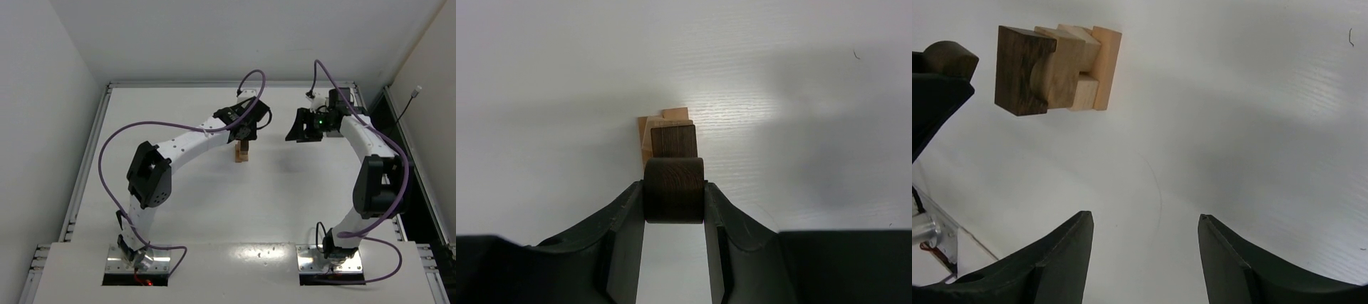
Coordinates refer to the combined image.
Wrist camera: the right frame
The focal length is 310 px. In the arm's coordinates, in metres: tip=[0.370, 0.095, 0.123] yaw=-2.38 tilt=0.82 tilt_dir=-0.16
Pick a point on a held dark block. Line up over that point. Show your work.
Held dark block: pixel (953, 58)
Where the gripper would land: (1232, 169)
Offset right in the image ≈ -0.135 m
Offset up in the image ≈ 0.082 m
Image right, in the arm's axes = (cos(yaw), sin(yaw)) = (cos(-2.38), sin(-2.38)) = (-0.724, -0.690)
Image up, in the arm's axes = (-sin(yaw), cos(yaw)) = (0.690, -0.724)
Move = offset right × image right + offset up × image up = -0.135 × (-0.724, -0.690) + 0.082 × (0.690, -0.724) = (0.154, 0.034) m
Target = tip + move = (0.370, 0.095) + (0.154, 0.034) = (0.524, 0.129) m
Length of the move = √(0.154² + 0.034²) = 0.158 m
Lined up before moving (within 0.02 m)? 0.158 ≥ 0.02, so no
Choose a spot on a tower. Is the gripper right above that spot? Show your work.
Tower: pixel (1059, 67)
Where the gripper would land: (1232, 169)
Offset right in the image ≈ -0.124 m
Offset up in the image ≈ 0.083 m
Image right, in the arm's axes = (cos(yaw), sin(yaw)) = (cos(-2.38), sin(-2.38)) = (-0.724, -0.690)
Image up, in the arm's axes = (-sin(yaw), cos(yaw)) = (0.690, -0.724)
Move = offset right × image right + offset up × image up = -0.124 × (-0.724, -0.690) + 0.083 × (0.690, -0.724) = (0.147, 0.025) m
Target = tip + move = (0.370, 0.095) + (0.147, 0.025) = (0.517, 0.120) m
Length of the move = √(0.147² + 0.025²) = 0.149 m
Lined up (within 0.02 m)? 0.149 ≥ 0.02, so no
